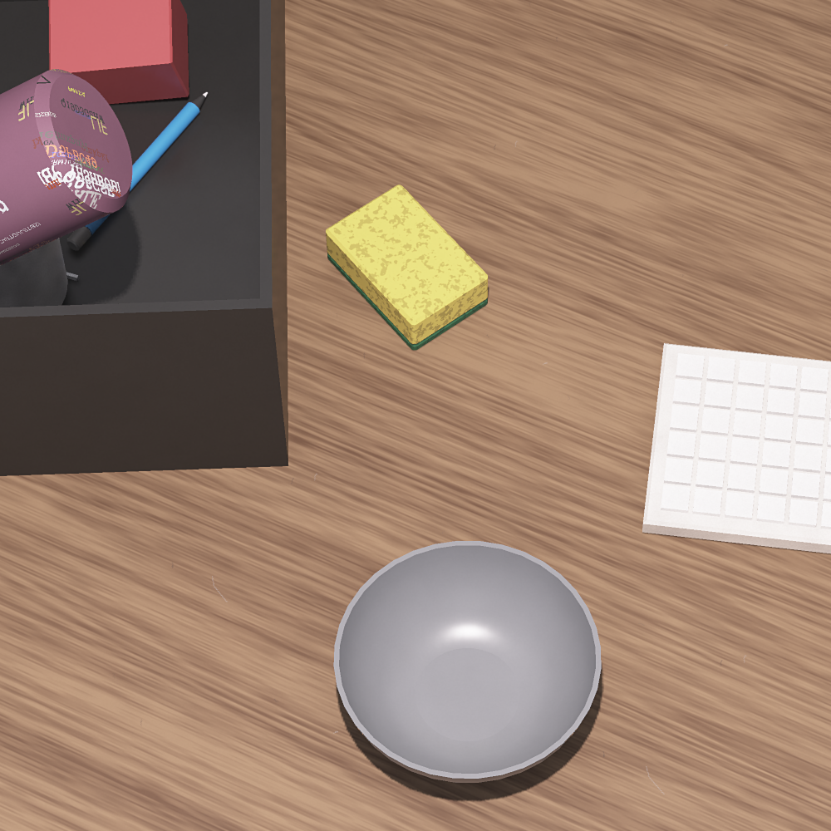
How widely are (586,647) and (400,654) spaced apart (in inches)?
4.36

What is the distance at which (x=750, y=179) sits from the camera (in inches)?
73.84

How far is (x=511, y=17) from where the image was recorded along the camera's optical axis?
1.952m

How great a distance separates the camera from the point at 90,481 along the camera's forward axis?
176.2 cm

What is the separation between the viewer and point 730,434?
175.6 cm

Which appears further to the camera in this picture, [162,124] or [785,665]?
[162,124]

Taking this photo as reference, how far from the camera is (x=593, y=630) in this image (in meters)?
1.645

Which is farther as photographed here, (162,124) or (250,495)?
(162,124)

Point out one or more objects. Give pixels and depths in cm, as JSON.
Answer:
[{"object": "sponge", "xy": [406, 267], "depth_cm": 180.5}, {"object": "block", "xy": [122, 46], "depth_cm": 186.0}]

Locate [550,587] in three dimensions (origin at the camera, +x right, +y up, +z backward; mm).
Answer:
(78, -99, -1673)

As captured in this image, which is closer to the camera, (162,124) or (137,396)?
(137,396)

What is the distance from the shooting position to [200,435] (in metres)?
1.734

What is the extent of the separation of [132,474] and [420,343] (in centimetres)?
19.7

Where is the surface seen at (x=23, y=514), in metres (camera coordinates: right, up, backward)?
(-0.236, -0.060, -1.751)

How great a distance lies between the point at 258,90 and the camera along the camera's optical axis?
191.8 centimetres

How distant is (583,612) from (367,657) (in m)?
0.128

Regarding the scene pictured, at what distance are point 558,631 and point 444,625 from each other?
6.9 centimetres

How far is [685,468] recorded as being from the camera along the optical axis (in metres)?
1.740
